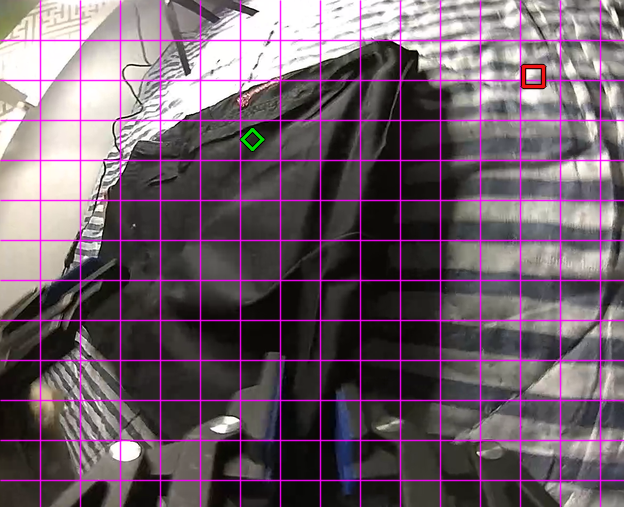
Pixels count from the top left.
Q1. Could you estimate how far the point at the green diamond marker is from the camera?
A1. 189 millimetres.

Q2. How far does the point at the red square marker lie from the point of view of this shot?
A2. 112 millimetres.

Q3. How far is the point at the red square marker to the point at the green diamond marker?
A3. 162 millimetres.

